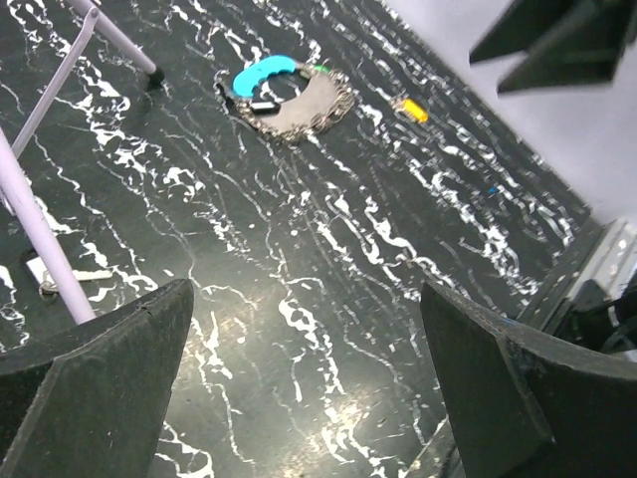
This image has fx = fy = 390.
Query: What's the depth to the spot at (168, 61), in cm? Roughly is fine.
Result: Approx. 50 centimetres
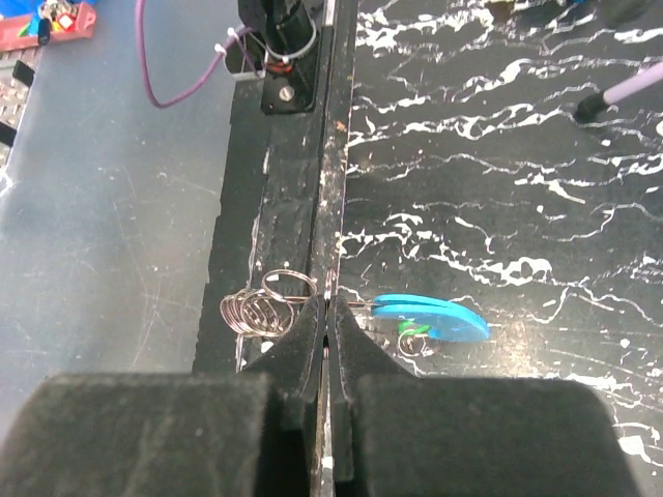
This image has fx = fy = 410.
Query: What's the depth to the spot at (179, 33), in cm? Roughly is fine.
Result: Approx. 59 centimetres
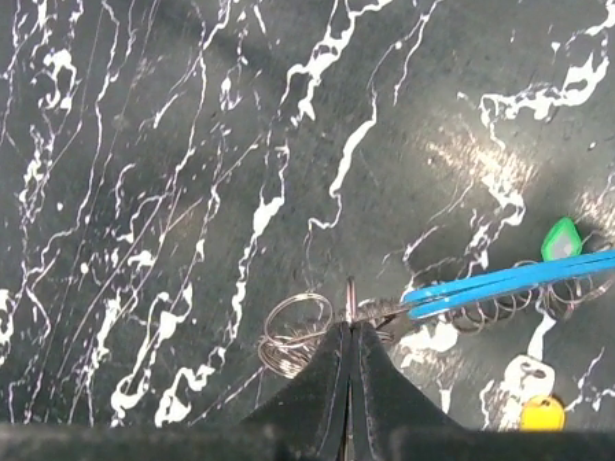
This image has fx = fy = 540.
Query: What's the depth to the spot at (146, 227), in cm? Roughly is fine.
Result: Approx. 38 centimetres
